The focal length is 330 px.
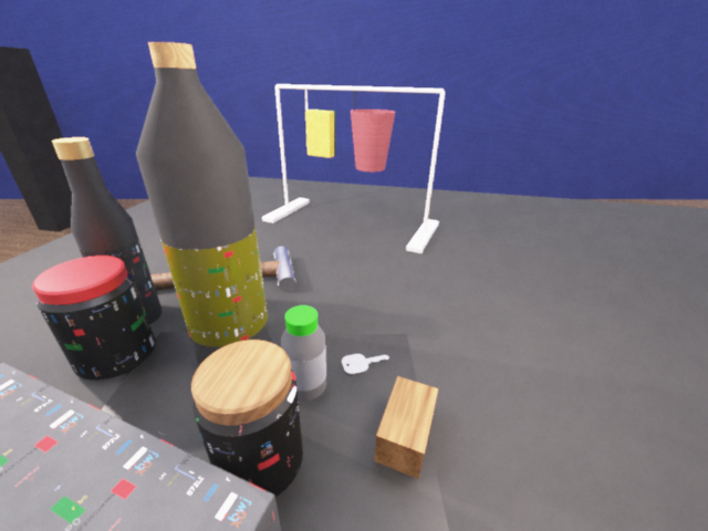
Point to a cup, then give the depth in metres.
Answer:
(372,137), 0.613 metres

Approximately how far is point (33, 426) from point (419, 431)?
296 mm

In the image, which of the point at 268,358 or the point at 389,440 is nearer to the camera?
the point at 268,358

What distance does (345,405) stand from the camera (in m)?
0.336

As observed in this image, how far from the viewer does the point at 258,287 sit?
1.162ft

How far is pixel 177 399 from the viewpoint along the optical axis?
0.338 metres

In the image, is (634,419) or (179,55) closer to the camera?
(179,55)

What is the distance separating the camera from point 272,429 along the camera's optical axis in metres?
0.221

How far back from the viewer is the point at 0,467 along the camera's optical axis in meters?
0.221

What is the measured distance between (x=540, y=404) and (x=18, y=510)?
422 millimetres

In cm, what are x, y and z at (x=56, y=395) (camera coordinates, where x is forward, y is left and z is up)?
(27.1, 24.5, -10.7)

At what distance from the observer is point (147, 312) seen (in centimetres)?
43.4

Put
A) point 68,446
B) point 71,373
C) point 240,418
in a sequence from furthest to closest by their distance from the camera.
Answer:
point 71,373 → point 68,446 → point 240,418

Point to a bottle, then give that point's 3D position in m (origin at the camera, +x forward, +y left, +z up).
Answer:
(104,219), at (0.366, 0.278, 0.051)

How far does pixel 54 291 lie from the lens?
30.2cm

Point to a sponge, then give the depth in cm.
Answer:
(321, 133), 69.4 cm

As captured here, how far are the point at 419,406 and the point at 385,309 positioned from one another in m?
0.197

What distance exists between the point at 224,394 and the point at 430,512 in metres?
0.183

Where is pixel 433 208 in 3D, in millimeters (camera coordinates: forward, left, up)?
(869, -209, 150)

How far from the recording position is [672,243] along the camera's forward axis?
0.699 meters
